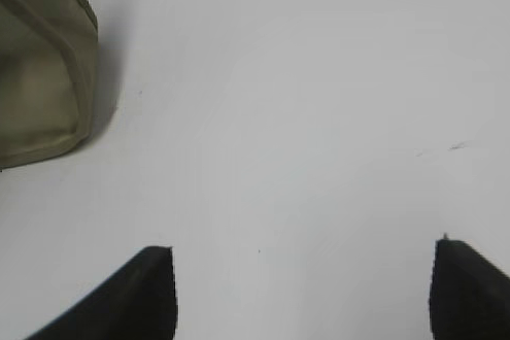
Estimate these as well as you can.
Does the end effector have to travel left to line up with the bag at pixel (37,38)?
Yes.
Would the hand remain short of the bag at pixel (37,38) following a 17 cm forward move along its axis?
Yes.
